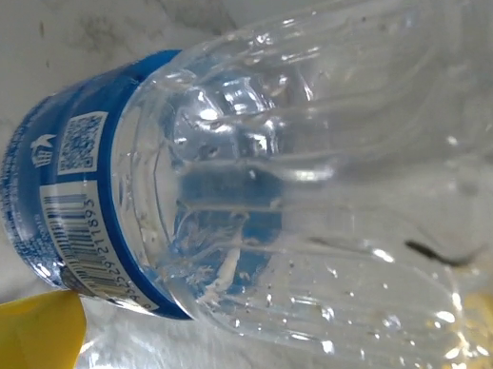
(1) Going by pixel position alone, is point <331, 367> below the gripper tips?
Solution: Yes.
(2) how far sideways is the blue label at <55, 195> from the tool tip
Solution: Close to 4.8 centimeters left.
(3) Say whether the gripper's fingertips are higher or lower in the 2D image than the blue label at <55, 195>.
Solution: In the 2D image, the gripper's fingertips appear lower than the blue label at <55, 195>.
